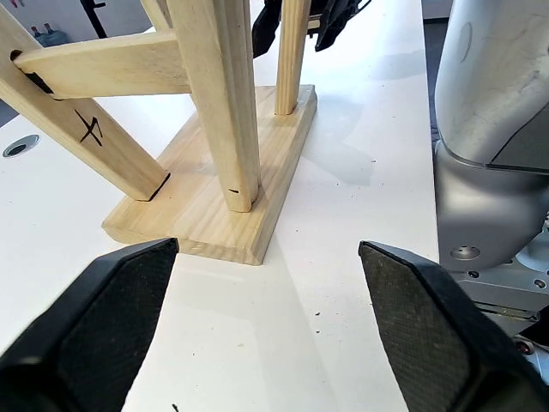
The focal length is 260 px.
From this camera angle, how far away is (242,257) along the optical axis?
19.1 centimetres

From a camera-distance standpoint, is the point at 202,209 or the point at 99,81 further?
the point at 202,209

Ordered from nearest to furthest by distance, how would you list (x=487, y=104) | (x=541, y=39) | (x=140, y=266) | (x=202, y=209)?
(x=140, y=266)
(x=541, y=39)
(x=487, y=104)
(x=202, y=209)

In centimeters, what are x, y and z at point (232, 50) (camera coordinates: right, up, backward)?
(-1.7, 6.8, -10.2)

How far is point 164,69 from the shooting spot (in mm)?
123

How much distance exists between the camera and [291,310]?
17.2cm

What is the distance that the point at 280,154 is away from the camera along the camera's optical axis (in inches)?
9.37

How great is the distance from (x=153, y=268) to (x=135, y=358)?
0.98 inches

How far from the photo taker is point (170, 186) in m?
0.238

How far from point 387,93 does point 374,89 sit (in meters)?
0.020

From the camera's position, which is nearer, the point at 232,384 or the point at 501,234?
the point at 232,384

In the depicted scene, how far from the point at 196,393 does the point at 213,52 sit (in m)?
0.173

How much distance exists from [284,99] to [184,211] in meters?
0.153

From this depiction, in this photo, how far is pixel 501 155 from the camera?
16.4 centimetres

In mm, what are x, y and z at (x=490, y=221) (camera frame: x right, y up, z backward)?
(182, 3, -220)

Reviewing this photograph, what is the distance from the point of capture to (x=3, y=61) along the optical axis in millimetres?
134

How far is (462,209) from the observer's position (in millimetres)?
222

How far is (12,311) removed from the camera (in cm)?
21.0

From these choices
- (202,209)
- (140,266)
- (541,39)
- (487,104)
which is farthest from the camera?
(202,209)

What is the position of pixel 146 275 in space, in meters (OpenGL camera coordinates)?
(-0.038, -0.015, -0.077)

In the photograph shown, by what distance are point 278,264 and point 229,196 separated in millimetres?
62

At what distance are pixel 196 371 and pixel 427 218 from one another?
191 millimetres

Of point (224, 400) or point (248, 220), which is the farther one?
point (248, 220)
